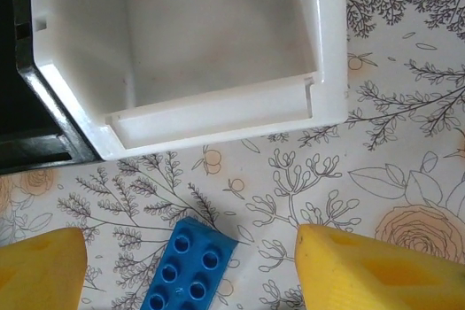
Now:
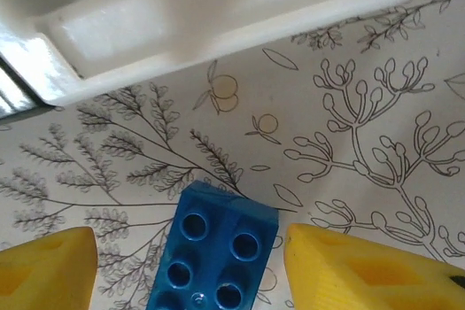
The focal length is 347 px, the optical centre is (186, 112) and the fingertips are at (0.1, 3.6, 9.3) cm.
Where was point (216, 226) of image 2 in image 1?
[195, 246]
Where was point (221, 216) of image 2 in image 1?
[199, 240]
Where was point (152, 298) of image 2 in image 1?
[151, 289]
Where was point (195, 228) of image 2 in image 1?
[181, 246]
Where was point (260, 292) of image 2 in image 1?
[221, 296]
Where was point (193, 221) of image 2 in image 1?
[181, 241]
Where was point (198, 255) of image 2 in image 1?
[182, 263]
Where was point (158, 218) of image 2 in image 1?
[161, 238]
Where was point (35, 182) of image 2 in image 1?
[83, 203]
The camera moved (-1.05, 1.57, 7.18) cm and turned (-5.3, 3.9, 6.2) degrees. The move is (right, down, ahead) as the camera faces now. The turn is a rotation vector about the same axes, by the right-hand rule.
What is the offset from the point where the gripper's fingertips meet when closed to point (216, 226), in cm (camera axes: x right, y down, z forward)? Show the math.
In image 1: (195, 246)
Lens distortion: small
Without the rotation = (195, 246) rotated by (5.3, -3.9, -6.2) degrees = (184, 210)
Shift in x = 184 - 216 = -32 px
Pixels from centre = 184 - 186 = -2 px
Depth = (focal length × move right - pixels from centre × move ahead) / shift = (347 × (-1.05) - (-2) × 7.18) / (-32) = (-364.35 - (-14.36)) / (-32) = -349.99 / (-32) = 10.9 cm
Right of the camera = (x - centre x) × depth / focal length = (216 - 186) × 10.9 / 347 = 0.9 cm
Down from the camera = (y - centre y) × depth / focal length = (226 - 112) × 10.9 / 347 = 3.6 cm
Offset = (right, down, depth) - fingertips = (0.9, 3.6, 10.9) - (0.1, 3.6, 9.3) = (0.8, 0.0, 1.6) cm
Between the fingers? maybe
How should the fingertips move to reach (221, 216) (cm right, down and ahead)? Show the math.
In image 1: (199, 240)
Lens distortion: small
Without the rotation = (199, 240) rotated by (5.3, -3.9, -6.2) degrees = (187, 204)
Shift in x = 187 - 221 = -34 px
Pixels from centre = 187 - 186 = 1 px
Depth = (focal length × move right - pixels from centre × move ahead) / shift = (347 × (-1.05) - 1 × 7.18) / (-34) = (-364.35 - 7.18) / (-34) = -371.53 / (-34) = 10.9 cm
Right of the camera = (x - centre x) × depth / focal length = (221 - 186) × 10.9 / 347 = 1.1 cm
Down from the camera = (y - centre y) × depth / focal length = (216 - 112) × 10.9 / 347 = 3.3 cm
Offset = (right, down, depth) - fingertips = (1.1, 3.3, 10.9) - (0.1, 3.6, 9.3) = (1.0, -0.3, 1.6) cm
Between the fingers? no
